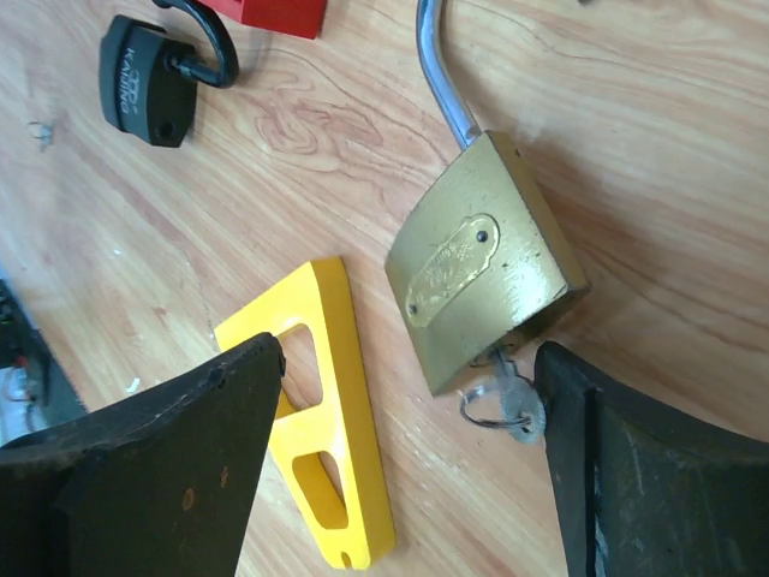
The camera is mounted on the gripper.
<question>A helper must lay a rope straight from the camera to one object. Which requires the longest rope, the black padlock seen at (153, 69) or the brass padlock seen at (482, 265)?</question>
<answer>the black padlock</answer>
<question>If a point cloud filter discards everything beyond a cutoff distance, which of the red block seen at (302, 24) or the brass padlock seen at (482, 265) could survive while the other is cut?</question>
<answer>the brass padlock</answer>
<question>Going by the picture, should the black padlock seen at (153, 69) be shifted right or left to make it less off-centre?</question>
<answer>right</answer>
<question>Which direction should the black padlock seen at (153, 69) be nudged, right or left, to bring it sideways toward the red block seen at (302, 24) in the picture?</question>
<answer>right</answer>
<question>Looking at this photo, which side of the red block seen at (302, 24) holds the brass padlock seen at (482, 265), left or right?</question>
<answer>right</answer>
